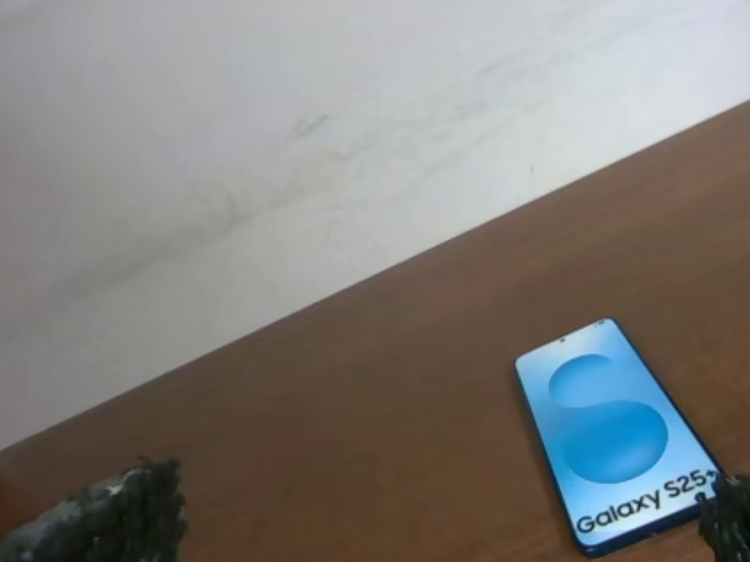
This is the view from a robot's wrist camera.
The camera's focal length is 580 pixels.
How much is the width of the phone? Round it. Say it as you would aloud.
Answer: seven centimetres
